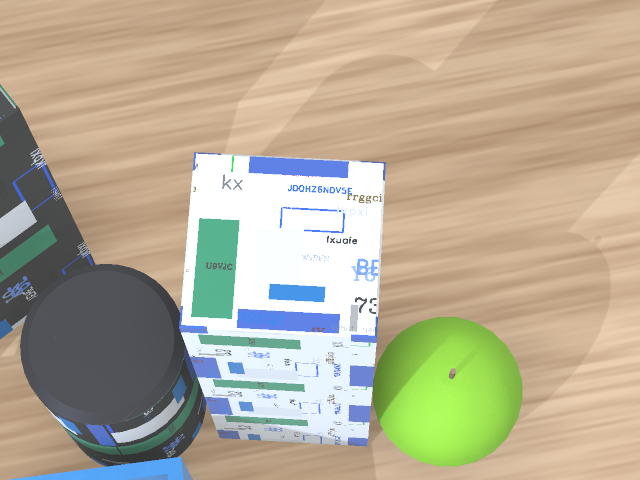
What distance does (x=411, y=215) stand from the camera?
0.81 meters

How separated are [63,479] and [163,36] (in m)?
0.25

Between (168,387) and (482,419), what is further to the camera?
(482,419)

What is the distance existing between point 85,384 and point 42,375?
18 mm

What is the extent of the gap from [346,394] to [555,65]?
244 mm

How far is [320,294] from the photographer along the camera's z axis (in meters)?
0.58

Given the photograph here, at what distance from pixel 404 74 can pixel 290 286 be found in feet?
0.89

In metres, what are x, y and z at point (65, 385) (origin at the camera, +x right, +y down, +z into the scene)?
(-0.100, 0.057, 0.665)

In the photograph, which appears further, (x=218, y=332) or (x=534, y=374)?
(x=534, y=374)

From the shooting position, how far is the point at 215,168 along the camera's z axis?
0.60m

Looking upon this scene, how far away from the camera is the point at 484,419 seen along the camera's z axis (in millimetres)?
727

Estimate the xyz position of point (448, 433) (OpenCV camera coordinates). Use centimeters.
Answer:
(5.5, 8.3, 72.6)

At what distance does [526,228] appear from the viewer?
0.81 meters

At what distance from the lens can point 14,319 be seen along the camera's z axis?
786 mm

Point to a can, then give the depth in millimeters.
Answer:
(113, 365), 667 millimeters

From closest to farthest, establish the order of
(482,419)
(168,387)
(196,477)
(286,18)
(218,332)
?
(218,332)
(168,387)
(482,419)
(196,477)
(286,18)

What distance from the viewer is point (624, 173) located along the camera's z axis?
81.7cm

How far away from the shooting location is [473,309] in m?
0.80
